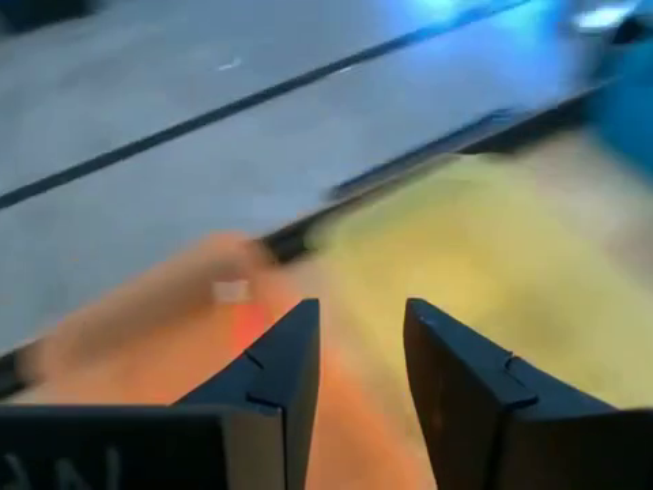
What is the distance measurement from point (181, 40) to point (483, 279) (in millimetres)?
2068

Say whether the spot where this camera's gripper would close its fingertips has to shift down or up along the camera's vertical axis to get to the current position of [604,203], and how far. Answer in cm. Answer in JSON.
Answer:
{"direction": "up", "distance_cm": 5.2}

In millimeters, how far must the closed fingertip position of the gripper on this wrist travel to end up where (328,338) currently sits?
180

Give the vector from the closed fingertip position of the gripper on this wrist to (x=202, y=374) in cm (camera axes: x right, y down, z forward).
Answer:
(-8.8, 6.2, 16.7)

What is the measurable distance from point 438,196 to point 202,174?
4.199 feet

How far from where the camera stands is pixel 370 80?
173.5 centimetres

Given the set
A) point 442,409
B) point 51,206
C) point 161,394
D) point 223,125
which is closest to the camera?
point 442,409

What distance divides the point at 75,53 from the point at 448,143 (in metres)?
2.16

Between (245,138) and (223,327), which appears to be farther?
(245,138)

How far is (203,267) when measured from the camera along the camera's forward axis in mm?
247

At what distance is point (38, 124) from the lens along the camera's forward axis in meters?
1.69

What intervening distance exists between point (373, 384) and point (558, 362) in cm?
11.6

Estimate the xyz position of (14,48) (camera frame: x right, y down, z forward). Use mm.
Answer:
(-1441, -907, 2008)

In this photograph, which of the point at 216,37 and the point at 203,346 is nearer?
the point at 203,346

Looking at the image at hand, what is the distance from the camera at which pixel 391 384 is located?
0.874 feet

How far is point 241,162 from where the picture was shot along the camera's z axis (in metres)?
1.52

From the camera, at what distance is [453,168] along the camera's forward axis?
0.32 metres

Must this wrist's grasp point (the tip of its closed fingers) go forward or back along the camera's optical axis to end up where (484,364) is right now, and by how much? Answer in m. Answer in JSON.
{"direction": "back", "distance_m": 0.038}

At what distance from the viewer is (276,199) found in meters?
1.41

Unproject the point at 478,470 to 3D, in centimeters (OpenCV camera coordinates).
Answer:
(2.3, 3.4, 6.6)

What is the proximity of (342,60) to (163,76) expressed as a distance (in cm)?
74.2

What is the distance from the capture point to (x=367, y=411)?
259mm

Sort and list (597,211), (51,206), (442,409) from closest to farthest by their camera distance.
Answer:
(442,409) < (597,211) < (51,206)

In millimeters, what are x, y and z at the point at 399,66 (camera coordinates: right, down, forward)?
(293, -721, 1782)

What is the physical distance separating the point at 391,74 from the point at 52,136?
1.33m

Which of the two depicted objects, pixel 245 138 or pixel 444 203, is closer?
pixel 444 203

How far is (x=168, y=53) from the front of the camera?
6.296 ft
